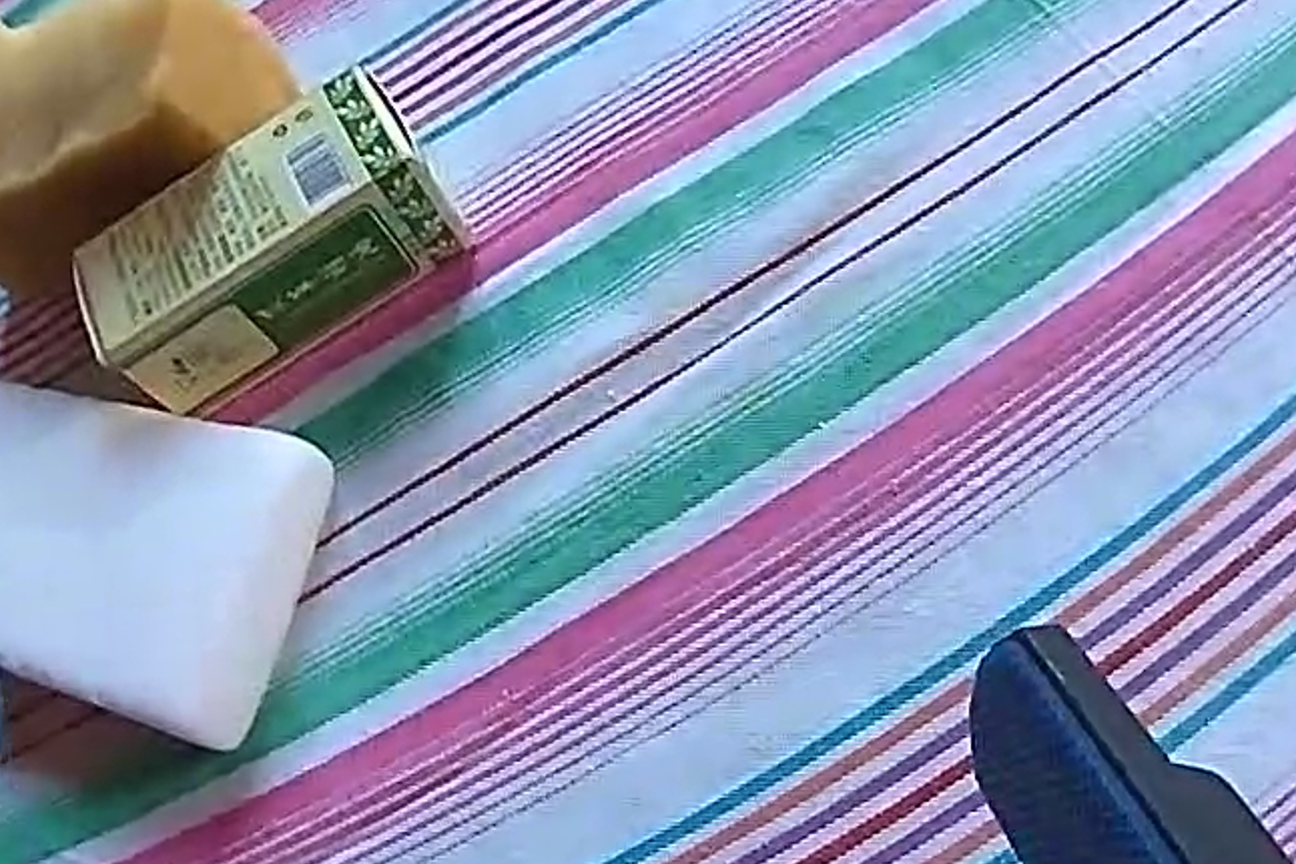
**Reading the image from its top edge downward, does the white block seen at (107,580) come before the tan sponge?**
No.

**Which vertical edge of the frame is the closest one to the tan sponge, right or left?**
Left.

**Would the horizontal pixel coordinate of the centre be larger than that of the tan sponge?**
Yes.

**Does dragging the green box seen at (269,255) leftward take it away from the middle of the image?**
Yes.

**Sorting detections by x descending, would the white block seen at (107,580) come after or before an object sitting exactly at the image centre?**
After.

